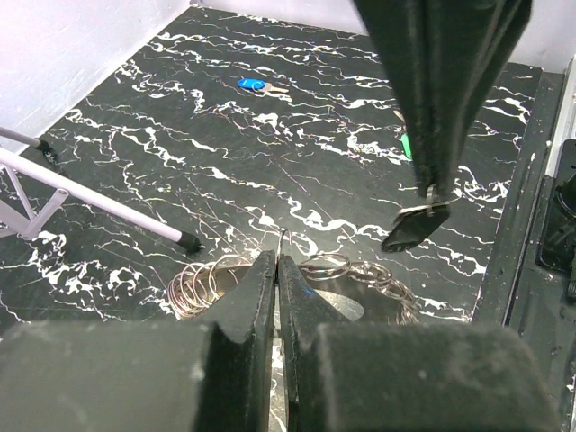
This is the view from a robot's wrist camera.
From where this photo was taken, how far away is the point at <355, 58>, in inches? about 24.0 in
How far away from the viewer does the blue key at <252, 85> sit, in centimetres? about 60.1 cm
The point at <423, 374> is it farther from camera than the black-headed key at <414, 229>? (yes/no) no
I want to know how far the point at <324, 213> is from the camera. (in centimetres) about 44.7 cm
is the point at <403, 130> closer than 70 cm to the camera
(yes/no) yes
